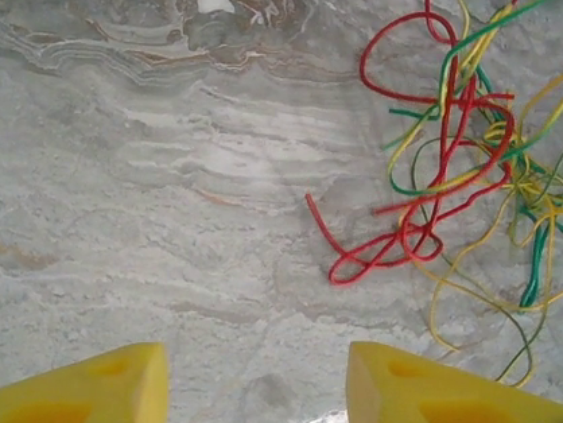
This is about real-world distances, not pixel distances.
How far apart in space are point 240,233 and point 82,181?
0.084m

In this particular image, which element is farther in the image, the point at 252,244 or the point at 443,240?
the point at 443,240

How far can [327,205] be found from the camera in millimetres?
303

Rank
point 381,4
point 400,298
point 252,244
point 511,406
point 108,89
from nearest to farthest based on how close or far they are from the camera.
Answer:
point 511,406 < point 108,89 < point 252,244 < point 400,298 < point 381,4

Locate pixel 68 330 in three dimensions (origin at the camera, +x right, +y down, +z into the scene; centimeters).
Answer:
(-9.6, 5.4, 23.7)

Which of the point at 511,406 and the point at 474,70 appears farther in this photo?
the point at 474,70

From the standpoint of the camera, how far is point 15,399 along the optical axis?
2.76 inches

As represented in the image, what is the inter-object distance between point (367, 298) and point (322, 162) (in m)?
0.081

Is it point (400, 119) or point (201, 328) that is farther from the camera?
point (400, 119)

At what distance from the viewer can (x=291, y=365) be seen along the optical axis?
282 mm

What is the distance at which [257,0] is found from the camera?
0.299 meters

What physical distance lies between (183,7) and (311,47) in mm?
80

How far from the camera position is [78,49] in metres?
0.252

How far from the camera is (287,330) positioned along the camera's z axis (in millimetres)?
283

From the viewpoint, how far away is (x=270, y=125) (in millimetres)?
293

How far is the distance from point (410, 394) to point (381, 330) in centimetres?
24.2

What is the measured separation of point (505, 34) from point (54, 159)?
32.3 cm

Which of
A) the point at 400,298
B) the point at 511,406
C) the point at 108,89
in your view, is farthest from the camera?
the point at 400,298

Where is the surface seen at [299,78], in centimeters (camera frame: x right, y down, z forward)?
(1.0, -7.7, 30.5)

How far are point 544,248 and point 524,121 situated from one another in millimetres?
89

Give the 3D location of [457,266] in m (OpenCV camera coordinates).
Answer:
(0.109, 0.033, 0.338)

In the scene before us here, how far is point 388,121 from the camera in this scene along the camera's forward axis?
329mm

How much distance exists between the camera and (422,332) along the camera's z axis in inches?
12.62
